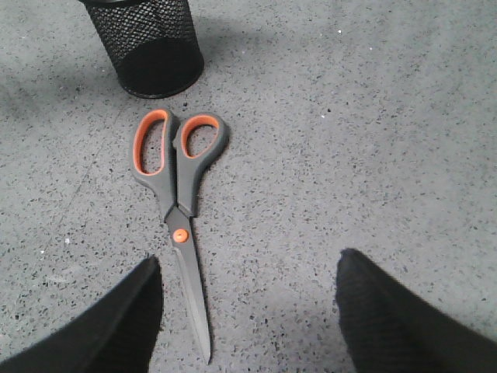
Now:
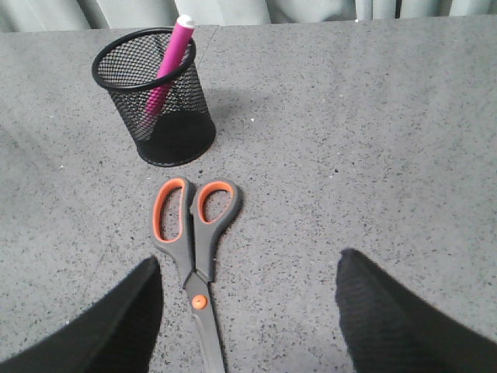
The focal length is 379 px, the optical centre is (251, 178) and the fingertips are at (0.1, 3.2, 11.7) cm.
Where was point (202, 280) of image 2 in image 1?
[184, 214]
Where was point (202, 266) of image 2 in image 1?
[185, 201]
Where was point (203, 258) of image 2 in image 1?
[186, 193]
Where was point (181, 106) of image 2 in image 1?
[166, 32]
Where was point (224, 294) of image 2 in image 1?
[206, 229]
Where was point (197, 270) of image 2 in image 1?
[179, 204]
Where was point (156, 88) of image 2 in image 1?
[138, 5]
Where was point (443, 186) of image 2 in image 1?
[438, 131]
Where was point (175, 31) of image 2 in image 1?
out of view
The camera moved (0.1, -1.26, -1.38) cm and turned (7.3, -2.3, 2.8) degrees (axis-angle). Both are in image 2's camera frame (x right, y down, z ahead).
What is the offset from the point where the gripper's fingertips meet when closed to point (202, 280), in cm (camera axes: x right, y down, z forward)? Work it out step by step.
Same point in image 1: (184, 214)
Lens distortion: small, but the shift is too small to rely on once the turn is undone
Depth ~ 27.8 cm
Right of the camera = (x - centre x) * depth / focal length = (202 - 251) * 27.8 / 379 = -3.6 cm
Down from the camera = (y - centre y) * depth / focal length = (280 - 178) * 27.8 / 379 = 7.5 cm
From the fingertips = (right, down, depth) - fingertips = (-3.6, 7.5, 27.8) - (0.1, 3.2, 11.7) = (-3.7, 4.3, 16.1) cm
Would closing now pinch that exact spot? no
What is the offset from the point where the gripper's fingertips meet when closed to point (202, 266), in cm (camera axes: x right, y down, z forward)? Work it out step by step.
Same point in image 1: (185, 201)
Lens distortion: small
With the camera's turn undone = (185, 201) rotated by (-7.3, 2.3, -2.8) degrees = (202, 253)
Shift in y = 253 - 266 = -13 px
Pixels from centre = 253 - 178 = 75 px
Depth = (focal length * move down - pixels from centre * move ahead) / shift = (379 * (-1.26) - 75 * (-1.38)) / (-13) = (-477.54 - (-103.5)) / (-13) = -374.04 / (-13) = 28.8 cm
Right of the camera = (x - centre x) * depth / focal length = (202 - 251) * 28.8 / 379 = -3.7 cm
Down from the camera = (y - centre y) * depth / focal length = (266 - 178) * 28.8 / 379 = 6.7 cm
From the fingertips = (right, down, depth) - fingertips = (-3.7, 6.7, 28.8) - (0.1, 3.2, 11.7) = (-3.8, 3.5, 17.1) cm
Would closing now pinch that exact spot? no
